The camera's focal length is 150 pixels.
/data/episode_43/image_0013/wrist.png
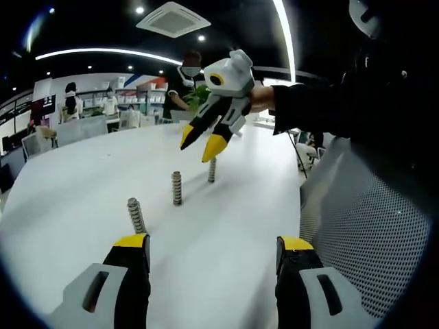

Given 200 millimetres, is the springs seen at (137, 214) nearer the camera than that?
Yes

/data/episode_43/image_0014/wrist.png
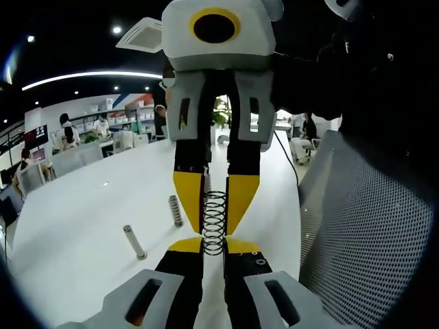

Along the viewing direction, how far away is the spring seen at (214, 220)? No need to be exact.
The distance between the lens and the spring seen at (214, 220) is 105 millimetres.

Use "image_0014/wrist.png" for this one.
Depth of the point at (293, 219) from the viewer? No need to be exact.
The point at (293, 219) appears at a camera distance of 228 millimetres.

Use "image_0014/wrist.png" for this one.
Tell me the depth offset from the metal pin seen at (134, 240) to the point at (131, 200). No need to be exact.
Along the viewing axis, the point at (131, 200) lies beyond the metal pin seen at (134, 240) by 164 millimetres.

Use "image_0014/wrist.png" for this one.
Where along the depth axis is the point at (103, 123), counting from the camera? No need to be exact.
From the look of it, the point at (103, 123) is 3063 millimetres from the camera.

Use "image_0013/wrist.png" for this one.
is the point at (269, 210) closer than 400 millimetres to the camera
Yes

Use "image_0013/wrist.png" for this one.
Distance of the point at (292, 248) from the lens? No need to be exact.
The depth of the point at (292, 248) is 80 millimetres.

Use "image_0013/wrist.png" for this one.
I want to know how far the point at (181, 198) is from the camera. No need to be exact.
Measured from the camera, the point at (181, 198) is 250 millimetres away.

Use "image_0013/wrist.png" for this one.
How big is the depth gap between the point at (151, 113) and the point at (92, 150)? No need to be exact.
The depth gap between the point at (92, 150) and the farther point at (151, 113) is 3150 millimetres.

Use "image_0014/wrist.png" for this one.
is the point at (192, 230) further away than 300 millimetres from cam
No

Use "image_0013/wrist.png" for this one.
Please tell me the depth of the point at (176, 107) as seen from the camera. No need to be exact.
In camera coordinates, the point at (176, 107) has a depth of 1435 millimetres.

